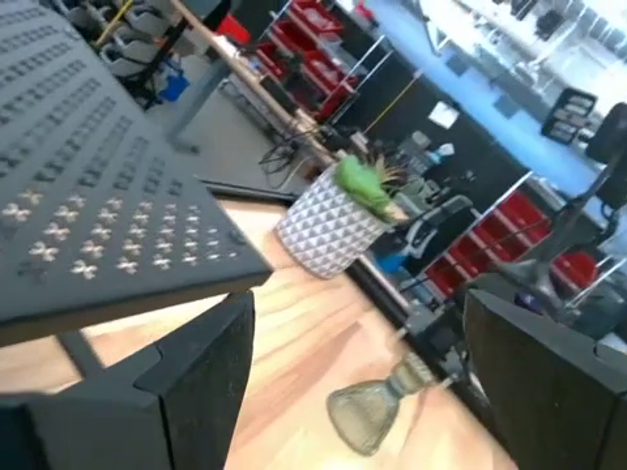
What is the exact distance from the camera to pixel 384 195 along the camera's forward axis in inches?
24.69

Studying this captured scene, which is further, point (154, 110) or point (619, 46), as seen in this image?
point (619, 46)

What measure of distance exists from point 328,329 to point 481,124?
4.49m

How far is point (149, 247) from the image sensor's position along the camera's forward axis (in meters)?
0.16

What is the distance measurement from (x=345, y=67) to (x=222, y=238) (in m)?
5.12

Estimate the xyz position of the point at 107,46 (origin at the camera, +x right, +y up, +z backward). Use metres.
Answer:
(-1.330, 1.221, -2.761)

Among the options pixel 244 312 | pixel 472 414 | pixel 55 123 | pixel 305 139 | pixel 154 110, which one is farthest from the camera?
pixel 154 110

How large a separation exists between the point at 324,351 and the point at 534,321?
0.42 m

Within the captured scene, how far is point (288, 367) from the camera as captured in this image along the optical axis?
1.357ft

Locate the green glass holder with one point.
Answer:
(374, 411)

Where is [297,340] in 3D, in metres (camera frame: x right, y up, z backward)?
(-0.018, -0.115, -0.464)

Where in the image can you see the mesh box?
(48,195)

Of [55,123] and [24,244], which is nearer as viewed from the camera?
[24,244]

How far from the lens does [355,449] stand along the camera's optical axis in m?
0.39

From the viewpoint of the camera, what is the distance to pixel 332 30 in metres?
4.78

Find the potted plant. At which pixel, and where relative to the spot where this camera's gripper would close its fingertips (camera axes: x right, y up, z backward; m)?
[340,216], offset (0.026, 0.047, -0.497)

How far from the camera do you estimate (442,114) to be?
458.8 centimetres

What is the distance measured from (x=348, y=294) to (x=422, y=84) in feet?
14.76

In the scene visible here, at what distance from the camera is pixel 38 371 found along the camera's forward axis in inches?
9.35

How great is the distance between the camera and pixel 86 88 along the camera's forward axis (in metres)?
0.22
